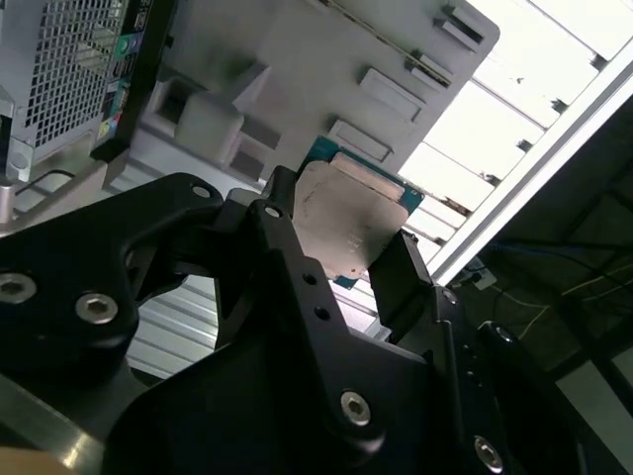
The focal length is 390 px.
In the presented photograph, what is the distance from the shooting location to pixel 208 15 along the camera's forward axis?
29.8 cm

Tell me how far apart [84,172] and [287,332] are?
0.281 meters

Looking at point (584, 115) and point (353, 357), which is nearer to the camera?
point (353, 357)

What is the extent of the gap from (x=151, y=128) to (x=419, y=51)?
0.239m

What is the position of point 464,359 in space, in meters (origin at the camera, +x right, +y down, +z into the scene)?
(0.035, 0.029, 0.091)

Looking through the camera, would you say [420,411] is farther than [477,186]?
No

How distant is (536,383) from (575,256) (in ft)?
4.778

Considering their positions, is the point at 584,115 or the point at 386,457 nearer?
the point at 386,457

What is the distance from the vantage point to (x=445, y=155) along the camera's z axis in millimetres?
355

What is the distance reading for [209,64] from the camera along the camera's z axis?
12.48 inches

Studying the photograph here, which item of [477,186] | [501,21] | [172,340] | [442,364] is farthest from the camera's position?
[172,340]

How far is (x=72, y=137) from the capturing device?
0.268 metres

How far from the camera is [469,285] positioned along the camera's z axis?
4.626ft

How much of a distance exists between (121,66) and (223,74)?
7.6cm

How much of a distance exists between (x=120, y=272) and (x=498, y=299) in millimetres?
1557

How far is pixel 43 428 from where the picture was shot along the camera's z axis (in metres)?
0.052

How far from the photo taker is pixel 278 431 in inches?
2.47

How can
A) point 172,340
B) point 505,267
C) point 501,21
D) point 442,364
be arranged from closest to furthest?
point 442,364, point 501,21, point 172,340, point 505,267

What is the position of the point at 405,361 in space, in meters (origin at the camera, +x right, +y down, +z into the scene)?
(0.021, 0.029, 0.090)

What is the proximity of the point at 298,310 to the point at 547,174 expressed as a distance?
36.0 centimetres

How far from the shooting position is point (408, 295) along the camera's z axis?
0.430 feet

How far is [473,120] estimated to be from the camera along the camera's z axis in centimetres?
33.7

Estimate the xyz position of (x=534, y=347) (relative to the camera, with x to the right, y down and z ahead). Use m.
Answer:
(0.879, 0.454, 1.555)
